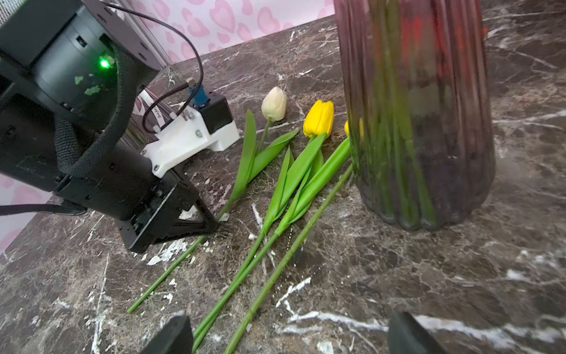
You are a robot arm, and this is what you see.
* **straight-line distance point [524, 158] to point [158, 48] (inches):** 35
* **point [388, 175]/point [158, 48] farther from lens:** point [158, 48]
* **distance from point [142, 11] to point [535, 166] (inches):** 36
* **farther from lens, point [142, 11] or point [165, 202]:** point [142, 11]
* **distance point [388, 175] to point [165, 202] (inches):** 7
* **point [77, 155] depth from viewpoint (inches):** 7
